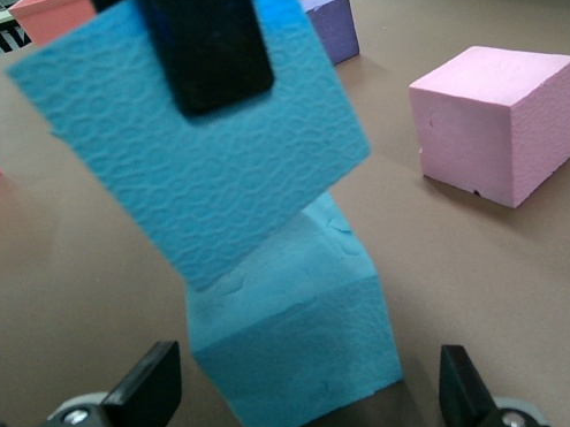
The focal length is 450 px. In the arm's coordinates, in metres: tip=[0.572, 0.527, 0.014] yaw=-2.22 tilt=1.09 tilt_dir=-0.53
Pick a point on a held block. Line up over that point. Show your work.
Held block: pixel (192, 155)
Where the gripper would land: (314, 353)
Error right in the image ≈ -0.006 m
Error up in the image ≈ -0.006 m, after correcting for the viewing angle (in raw pixels, the point is above the landing spot)
Image right, in the arm's axes = (cos(yaw), sin(yaw)) = (cos(-2.22), sin(-2.22)) = (-0.605, -0.797)
Image up, in the arm's axes = (-sin(yaw), cos(yaw)) = (0.797, -0.605)
Move = error right × image right + error up × image up = -0.006 × (-0.605, -0.797) + (-0.006) × (0.797, -0.605) = (-0.001, 0.008) m
Goal = tip + move = (0.572, 0.527) + (-0.001, 0.008) = (0.571, 0.535) m
Distance to move = √((-0.001)² + 0.008²) = 0.008 m
Lined up already (within 0.02 m)? 0.008 < 0.02, so yes
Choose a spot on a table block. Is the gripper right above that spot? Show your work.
Table block: pixel (295, 347)
Where the gripper would land: (314, 353)
Error right in the image ≈ -0.001 m
Error up in the image ≈ -0.009 m
Image right, in the arm's axes = (cos(yaw), sin(yaw)) = (cos(-2.22), sin(-2.22)) = (-0.605, -0.797)
Image up, in the arm's axes = (-sin(yaw), cos(yaw)) = (0.797, -0.605)
Move = error right × image right + error up × image up = -0.001 × (-0.605, -0.797) + (-0.009) × (0.797, -0.605) = (-0.007, 0.006) m
Goal = tip + move = (0.572, 0.527) + (-0.007, 0.006) = (0.565, 0.533) m
Distance to move = √((-0.007)² + 0.006²) = 0.009 m
Lined up (within 0.02 m)? 0.009 < 0.02, so yes
